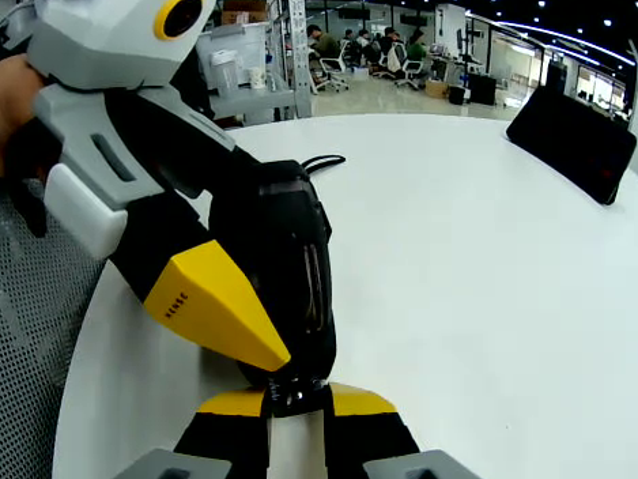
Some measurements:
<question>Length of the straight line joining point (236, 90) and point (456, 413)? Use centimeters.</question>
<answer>111.7cm.</answer>
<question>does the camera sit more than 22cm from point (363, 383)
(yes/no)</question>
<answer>No.</answer>
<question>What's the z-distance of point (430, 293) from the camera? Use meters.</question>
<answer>0.171m.</answer>
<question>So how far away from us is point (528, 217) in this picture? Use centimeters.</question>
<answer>23.7cm.</answer>
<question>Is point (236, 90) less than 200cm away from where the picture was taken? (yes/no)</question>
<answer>Yes.</answer>
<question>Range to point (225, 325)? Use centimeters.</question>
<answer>8.0cm.</answer>
